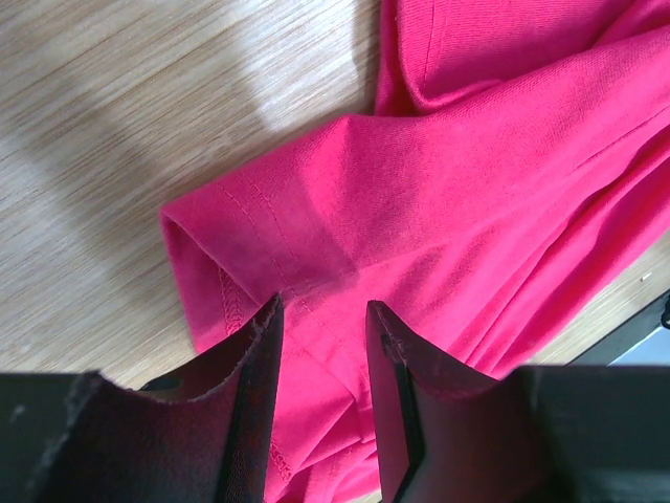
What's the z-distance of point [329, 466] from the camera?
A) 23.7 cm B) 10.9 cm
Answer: A) 23.7 cm
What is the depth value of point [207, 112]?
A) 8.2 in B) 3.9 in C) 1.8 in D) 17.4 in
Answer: B) 3.9 in
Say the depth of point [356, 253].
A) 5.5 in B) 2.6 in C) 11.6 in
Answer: A) 5.5 in
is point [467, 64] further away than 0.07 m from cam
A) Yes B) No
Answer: A) Yes
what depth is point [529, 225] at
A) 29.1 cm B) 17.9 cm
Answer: B) 17.9 cm
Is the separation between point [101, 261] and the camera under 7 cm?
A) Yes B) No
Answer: B) No
